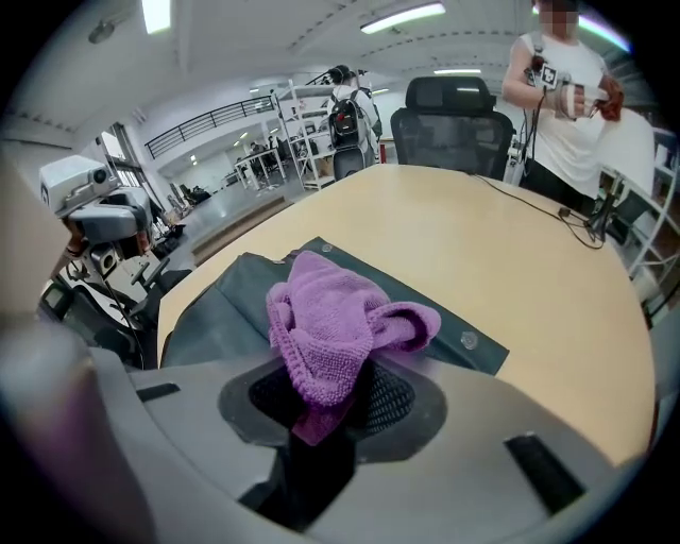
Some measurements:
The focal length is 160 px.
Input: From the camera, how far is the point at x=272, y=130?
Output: 371.8 cm.
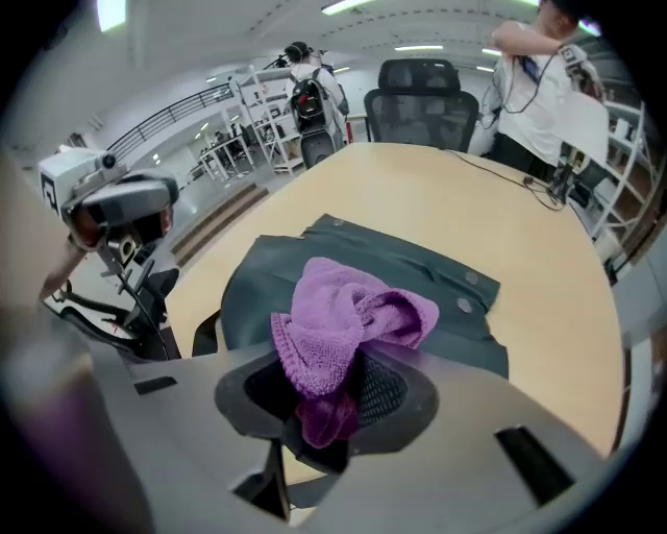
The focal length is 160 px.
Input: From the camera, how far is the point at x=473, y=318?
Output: 13.6 cm.
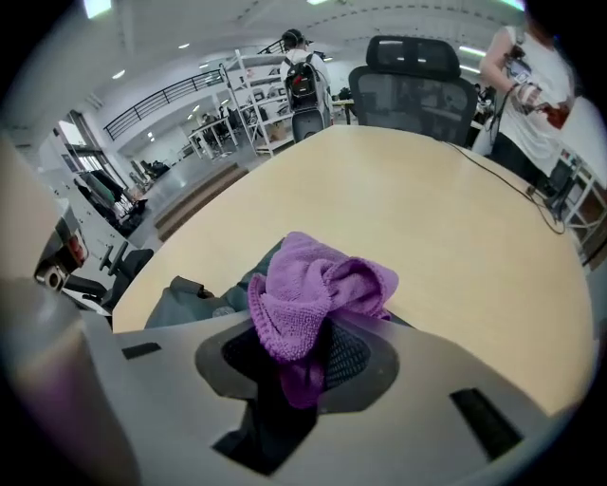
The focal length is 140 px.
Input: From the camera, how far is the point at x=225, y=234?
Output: 21.7 cm.
